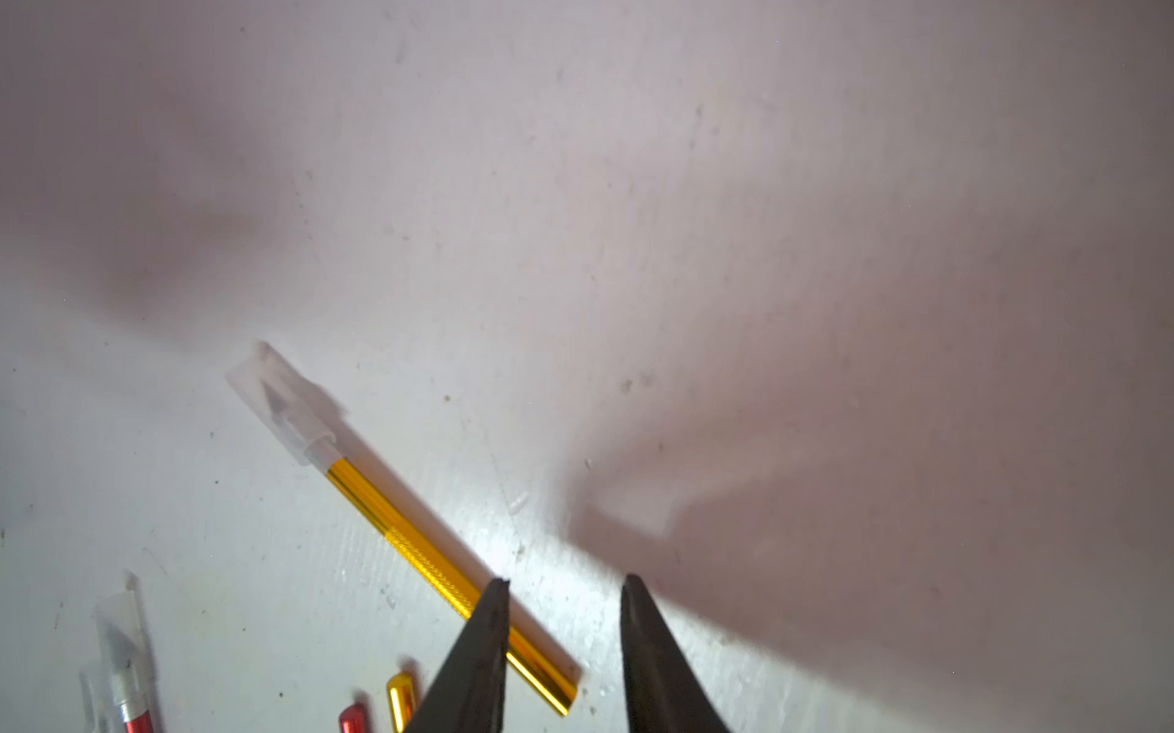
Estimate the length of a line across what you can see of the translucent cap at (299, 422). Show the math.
True size ≈ 5.0 cm
Edge pixels: (246, 360), (334, 462)
Apparent size = sqrt((334 - 246)^2 + (462 - 360)^2) = 135 px
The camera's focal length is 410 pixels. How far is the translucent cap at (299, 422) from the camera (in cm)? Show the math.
Depth = focal length * true size / apparent size = 410 * 5.0 / 135 = 15.2 cm
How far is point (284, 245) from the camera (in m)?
0.14
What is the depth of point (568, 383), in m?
0.11
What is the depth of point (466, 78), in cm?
11.4
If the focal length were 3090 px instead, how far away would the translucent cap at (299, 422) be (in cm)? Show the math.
Depth = focal length * true size / apparent size = 3090 * 5.0 / 135 = 114.4 cm
